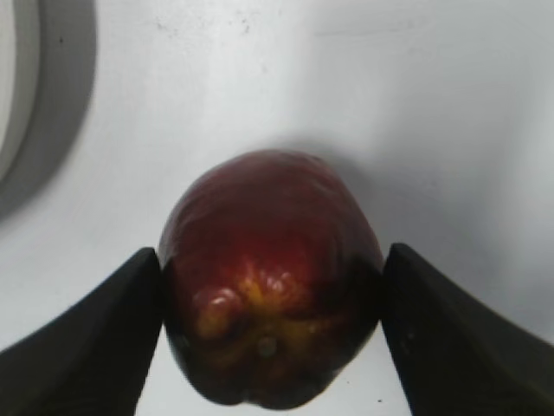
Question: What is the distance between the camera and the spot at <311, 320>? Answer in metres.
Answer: Roughly 0.098 metres from the viewpoint.

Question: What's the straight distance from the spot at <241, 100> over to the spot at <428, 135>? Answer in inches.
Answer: The distance is about 3.0 inches.

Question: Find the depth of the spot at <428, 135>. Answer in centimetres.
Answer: It's roughly 16.8 centimetres from the lens.

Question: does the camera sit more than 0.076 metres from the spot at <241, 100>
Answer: Yes.

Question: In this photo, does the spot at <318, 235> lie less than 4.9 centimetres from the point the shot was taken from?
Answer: No.

